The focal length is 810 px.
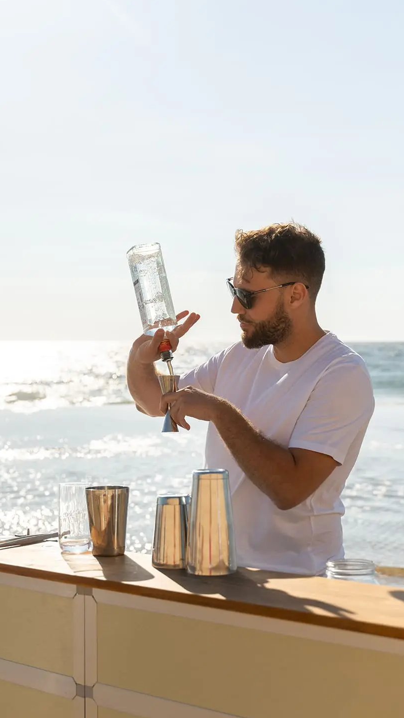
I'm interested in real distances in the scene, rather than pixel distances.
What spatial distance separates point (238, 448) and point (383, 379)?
18592 millimetres

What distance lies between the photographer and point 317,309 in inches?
100

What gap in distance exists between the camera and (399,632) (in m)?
1.24

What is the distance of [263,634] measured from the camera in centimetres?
140

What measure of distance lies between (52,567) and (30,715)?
326 millimetres

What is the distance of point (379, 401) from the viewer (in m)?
18.3

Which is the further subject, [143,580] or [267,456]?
[267,456]

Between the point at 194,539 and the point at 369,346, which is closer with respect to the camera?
the point at 194,539

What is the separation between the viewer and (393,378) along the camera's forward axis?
2028 cm

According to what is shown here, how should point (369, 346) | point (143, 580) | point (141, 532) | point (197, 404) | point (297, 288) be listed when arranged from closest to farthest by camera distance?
point (143, 580) → point (197, 404) → point (297, 288) → point (141, 532) → point (369, 346)

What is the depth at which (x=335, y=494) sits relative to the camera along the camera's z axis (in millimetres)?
2220

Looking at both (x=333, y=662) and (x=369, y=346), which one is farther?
(x=369, y=346)

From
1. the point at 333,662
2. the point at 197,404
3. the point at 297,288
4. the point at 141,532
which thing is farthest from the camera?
the point at 141,532

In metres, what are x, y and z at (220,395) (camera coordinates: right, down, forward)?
(0.06, 0.11, 2.52)

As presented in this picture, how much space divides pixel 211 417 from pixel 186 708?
69 cm

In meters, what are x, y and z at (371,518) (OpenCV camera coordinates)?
(1.90, 1.80, 9.12)

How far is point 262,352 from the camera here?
2.46 m

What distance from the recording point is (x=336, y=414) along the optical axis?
6.84 feet

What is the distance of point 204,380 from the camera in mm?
2623

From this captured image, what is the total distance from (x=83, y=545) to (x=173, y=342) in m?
0.55

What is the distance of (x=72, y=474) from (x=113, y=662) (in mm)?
10600

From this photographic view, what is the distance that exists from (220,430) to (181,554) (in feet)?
1.23

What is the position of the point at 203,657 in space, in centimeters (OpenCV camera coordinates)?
(0, 55, 148)
